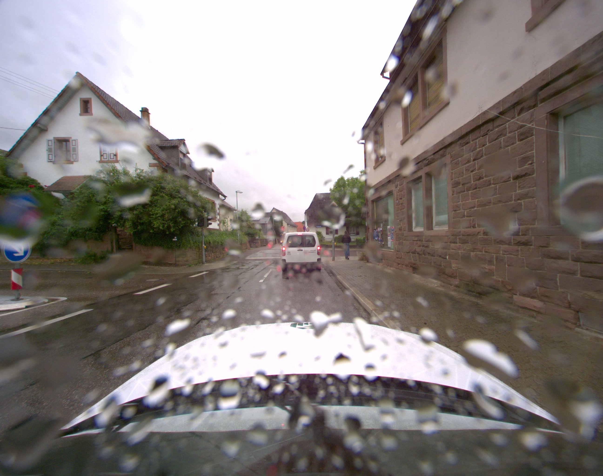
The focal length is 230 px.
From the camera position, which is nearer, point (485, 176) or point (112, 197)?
point (485, 176)

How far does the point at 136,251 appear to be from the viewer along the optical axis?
1285 cm

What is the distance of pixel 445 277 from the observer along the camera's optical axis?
5.57 meters

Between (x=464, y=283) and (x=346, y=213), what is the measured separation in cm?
3464

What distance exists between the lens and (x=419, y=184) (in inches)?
283

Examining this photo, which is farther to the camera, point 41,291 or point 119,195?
point 119,195

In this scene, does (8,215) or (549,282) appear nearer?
(549,282)

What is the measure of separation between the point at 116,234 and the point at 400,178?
15119 mm

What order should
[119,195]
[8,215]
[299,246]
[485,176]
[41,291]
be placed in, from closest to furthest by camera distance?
[485,176] → [41,291] → [299,246] → [119,195] → [8,215]

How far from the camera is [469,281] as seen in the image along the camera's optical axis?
4846 millimetres

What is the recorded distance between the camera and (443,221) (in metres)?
6.06

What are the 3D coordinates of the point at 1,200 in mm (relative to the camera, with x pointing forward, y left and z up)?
(12083, 16292, 1915)

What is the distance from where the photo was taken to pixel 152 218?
437 inches

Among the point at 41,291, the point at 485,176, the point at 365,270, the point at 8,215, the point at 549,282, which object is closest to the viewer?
the point at 549,282

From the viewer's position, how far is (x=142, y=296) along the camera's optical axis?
12.6 m

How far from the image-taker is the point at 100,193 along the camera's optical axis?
35.4ft

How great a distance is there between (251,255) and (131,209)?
33.2 feet

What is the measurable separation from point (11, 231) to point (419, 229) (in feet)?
63.5

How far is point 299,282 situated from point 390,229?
4.43m

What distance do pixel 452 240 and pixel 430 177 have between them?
7.09ft

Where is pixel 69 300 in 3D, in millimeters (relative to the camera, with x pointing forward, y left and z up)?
(5892, 6178, -1658)

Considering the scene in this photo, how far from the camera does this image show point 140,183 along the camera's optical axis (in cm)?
1138

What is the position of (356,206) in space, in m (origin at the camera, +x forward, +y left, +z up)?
(30.75, -6.85, 4.00)
